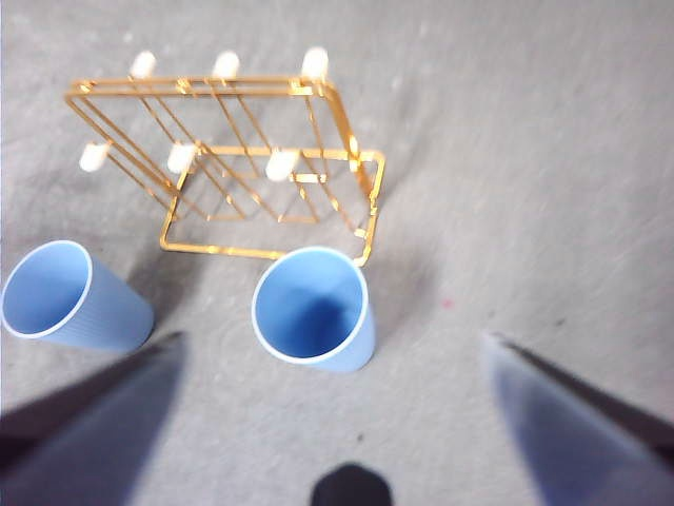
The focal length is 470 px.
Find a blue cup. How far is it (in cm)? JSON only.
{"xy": [61, 297], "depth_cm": 43.0}
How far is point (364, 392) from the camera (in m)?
0.392
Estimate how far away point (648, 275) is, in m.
0.382
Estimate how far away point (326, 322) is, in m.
0.419
